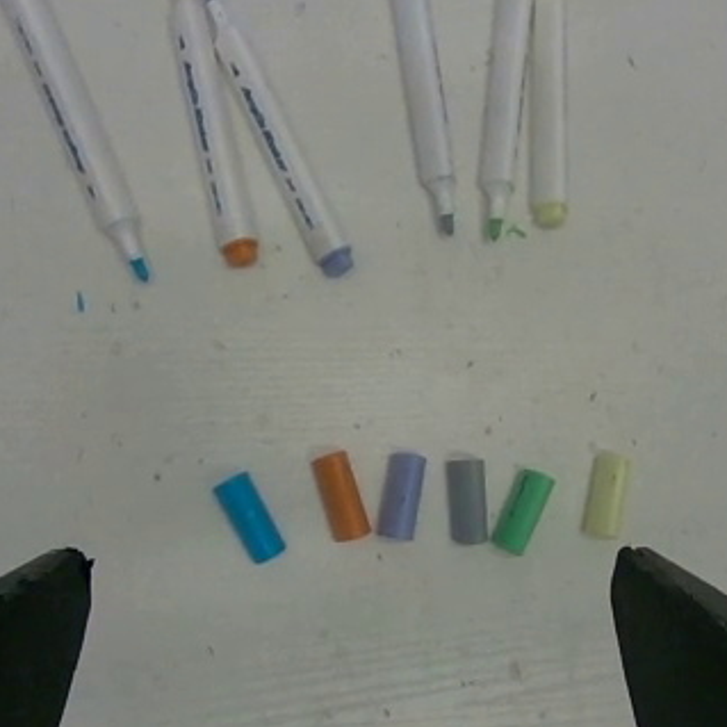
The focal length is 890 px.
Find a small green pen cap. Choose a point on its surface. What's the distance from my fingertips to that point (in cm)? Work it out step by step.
Where the fingertips would meet: pixel (361, 566), depth ≈ 14.8 cm
Small green pen cap: pixel (525, 504), depth ≈ 32.2 cm
Forward = object depth - fingertip depth = 32.2 - 14.8 = 17.4 cm
Right of the fingertips ≈ 5.0 cm
Down from the fingertips ≈ 0.7 cm
Straight-line distance = √(forward² + right² + down²) = √(17.4² + 5.0² + 0.7²) = 18.1 cm
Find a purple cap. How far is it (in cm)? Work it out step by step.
Position in the image: (404, 468)
Edge pixels: (394, 539), (408, 451)
Apparent size = √((408 - 394)² + (539 - 451)²) = 89 px
True size ≈ 3.1 cm
Distance from the camera = focal length × true size / apparent size = 890 × 3.1 / 89 = 31.0 cm
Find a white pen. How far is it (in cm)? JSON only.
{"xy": [297, 185], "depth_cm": 30.9}
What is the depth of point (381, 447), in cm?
31.9
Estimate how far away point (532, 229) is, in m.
0.340
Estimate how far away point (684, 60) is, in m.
0.363
